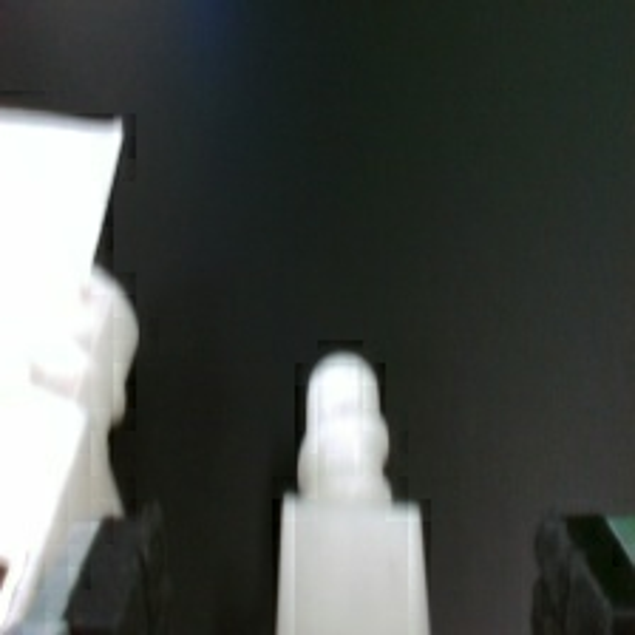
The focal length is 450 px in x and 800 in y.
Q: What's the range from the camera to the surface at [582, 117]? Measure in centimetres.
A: 20.5 centimetres
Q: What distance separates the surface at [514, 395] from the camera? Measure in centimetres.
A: 14.8 centimetres
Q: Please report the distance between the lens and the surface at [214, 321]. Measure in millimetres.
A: 150 millimetres
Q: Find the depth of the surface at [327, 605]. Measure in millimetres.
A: 87 millimetres
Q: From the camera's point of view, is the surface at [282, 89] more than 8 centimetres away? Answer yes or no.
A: yes
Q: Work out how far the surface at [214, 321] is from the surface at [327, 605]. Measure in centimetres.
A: 7.9 centimetres
